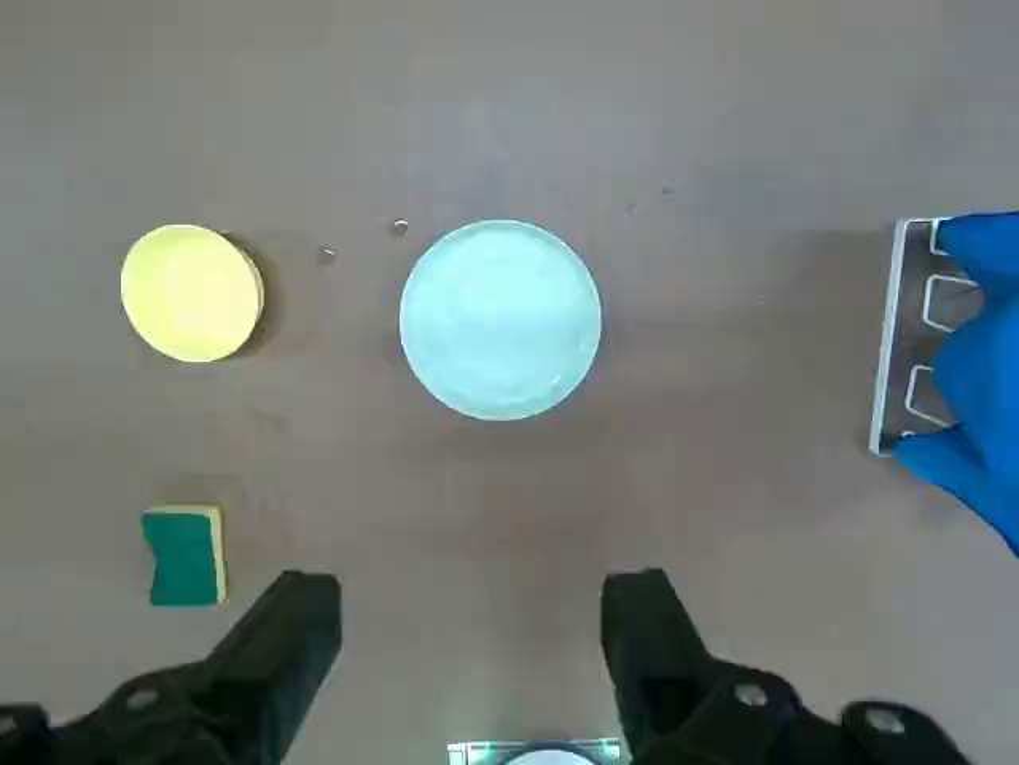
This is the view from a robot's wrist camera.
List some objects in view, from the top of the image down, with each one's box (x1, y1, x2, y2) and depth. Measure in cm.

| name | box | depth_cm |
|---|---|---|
| blue cloth | [895, 214, 1019, 555] | 46.2 |
| white wire rack | [868, 218, 982, 456] | 56.7 |
| light blue plate | [400, 220, 602, 421] | 57.7 |
| yellow bowl | [121, 225, 264, 362] | 56.8 |
| green sponge | [142, 505, 226, 606] | 61.0 |

